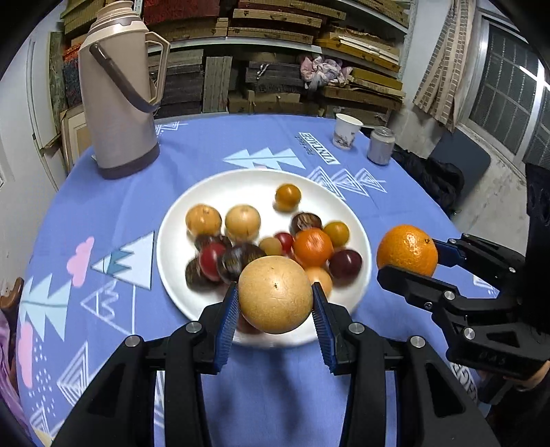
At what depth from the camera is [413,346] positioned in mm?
60

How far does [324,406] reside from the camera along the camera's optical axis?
151 mm

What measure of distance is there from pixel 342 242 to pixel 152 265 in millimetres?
241

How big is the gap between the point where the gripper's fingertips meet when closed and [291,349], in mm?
103

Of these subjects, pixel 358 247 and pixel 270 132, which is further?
pixel 270 132

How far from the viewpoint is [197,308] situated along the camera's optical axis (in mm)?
186

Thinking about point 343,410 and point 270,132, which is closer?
point 343,410

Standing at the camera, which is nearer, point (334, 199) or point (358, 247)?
point (358, 247)

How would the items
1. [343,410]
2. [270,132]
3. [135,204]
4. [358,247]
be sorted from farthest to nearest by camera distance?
[270,132], [135,204], [358,247], [343,410]

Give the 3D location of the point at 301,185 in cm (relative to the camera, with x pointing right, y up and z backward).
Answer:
(4.0, 7.5, -32.2)

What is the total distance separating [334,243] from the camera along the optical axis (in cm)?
25.3

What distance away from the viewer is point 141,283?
0.21 m

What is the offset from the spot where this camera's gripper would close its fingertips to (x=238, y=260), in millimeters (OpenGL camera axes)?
(-30, 14, -40)

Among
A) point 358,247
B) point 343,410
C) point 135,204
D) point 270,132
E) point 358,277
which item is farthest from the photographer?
point 270,132

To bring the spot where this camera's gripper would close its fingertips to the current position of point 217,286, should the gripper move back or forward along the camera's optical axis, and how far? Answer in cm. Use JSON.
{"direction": "forward", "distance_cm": 7.9}

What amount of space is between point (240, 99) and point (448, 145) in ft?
4.66

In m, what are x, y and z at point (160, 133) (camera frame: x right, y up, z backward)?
(-0.310, 0.270, -0.460)

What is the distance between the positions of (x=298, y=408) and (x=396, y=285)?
0.15m

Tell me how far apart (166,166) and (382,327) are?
0.46 m

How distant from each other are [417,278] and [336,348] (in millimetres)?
71

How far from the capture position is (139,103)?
26.1cm

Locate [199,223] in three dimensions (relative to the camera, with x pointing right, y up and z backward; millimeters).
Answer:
(-87, 12, -232)

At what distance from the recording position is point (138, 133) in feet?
1.03

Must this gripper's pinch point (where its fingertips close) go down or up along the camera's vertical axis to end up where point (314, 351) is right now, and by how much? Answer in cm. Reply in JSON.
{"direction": "down", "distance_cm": 8.6}

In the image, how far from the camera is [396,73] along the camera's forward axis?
3.628ft

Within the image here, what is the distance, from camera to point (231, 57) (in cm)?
92.7

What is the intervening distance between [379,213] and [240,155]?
0.989 ft
